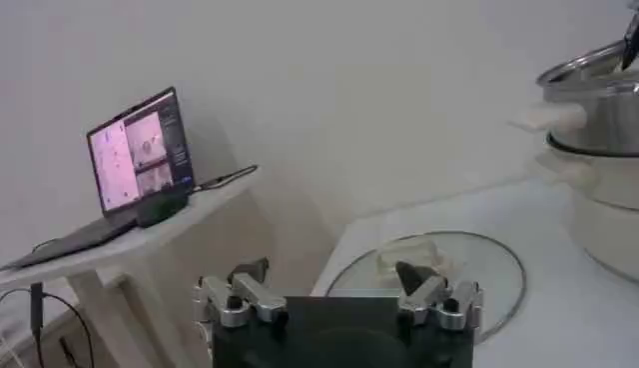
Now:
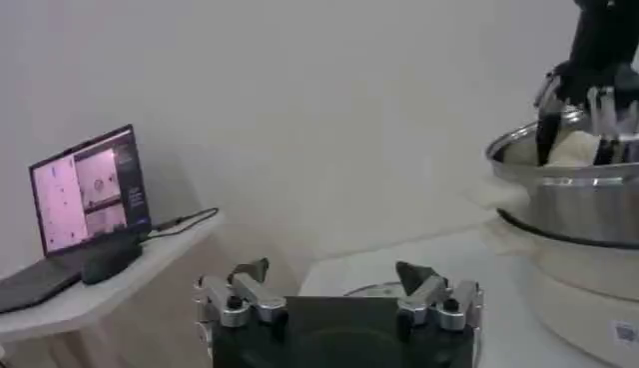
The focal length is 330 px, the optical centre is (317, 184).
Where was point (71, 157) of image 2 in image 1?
[121, 122]
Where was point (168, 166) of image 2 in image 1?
[208, 129]
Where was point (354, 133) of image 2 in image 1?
[392, 85]
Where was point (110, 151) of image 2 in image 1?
[155, 114]
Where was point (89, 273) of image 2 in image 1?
[143, 216]
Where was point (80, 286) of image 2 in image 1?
[136, 229]
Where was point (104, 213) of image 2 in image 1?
[152, 173]
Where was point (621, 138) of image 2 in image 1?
out of view
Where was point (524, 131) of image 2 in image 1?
[583, 60]
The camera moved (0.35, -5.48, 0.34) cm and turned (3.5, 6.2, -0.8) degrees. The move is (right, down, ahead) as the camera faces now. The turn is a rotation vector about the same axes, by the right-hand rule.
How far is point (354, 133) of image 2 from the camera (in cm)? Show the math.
Match in image 1: (392, 85)
Lens distortion: small
With the camera's turn undone = (392, 85) rotated by (-3.5, -6.2, 0.8) degrees = (355, 109)
Parallax in y = 109 - 133 = -24 px
Pixels from centre = 109 - 184 = -75 px
Depth = (focal length * move down - pixels from centre * move ahead) / parallax = (330 * (-5.48) - (-75) * 0.34) / (-24) = (-1808.4 - (-25.5)) / (-24) = -1782.9 / (-24) = 74.3 cm
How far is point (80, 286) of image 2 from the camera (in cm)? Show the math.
Match in image 1: (136, 229)
Lens distortion: small
With the camera's turn undone = (136, 229) rotated by (-3.5, -6.2, 0.8) degrees = (83, 251)
Parallax in y = 251 - 286 = -35 px
Pixels from centre = 251 - 184 = 67 px
Depth = (focal length * move down - pixels from centre * move ahead) / parallax = (330 * (-5.48) - 67 * 0.34) / (-35) = (-1808.4 - 22.78) / (-35) = -1831.18 / (-35) = 52.3 cm
